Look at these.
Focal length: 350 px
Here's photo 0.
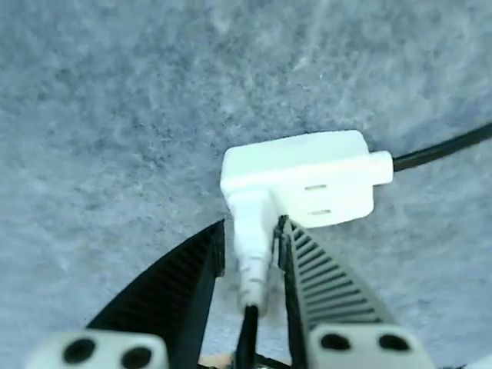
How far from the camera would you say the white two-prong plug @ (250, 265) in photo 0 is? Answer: 10.6 cm
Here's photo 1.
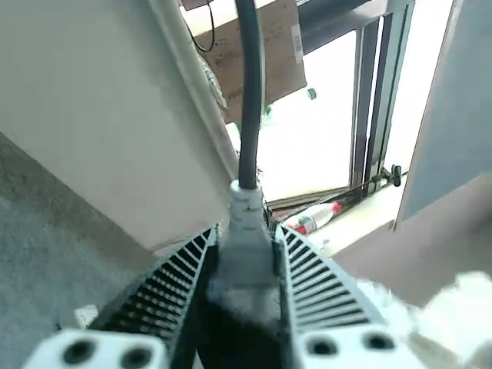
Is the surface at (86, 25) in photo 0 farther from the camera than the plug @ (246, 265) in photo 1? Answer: no
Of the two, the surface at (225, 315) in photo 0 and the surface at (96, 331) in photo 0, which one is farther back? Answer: the surface at (225, 315) in photo 0
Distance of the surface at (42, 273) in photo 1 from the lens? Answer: 33.2 cm
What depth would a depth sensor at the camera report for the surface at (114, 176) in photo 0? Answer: 11.8 cm
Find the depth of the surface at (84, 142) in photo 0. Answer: 10.6 cm
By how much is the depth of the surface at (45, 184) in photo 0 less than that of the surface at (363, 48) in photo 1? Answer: 98.0 cm
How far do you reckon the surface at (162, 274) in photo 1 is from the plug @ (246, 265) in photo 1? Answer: 3.4 cm
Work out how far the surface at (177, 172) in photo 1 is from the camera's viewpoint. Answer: 62.6 cm
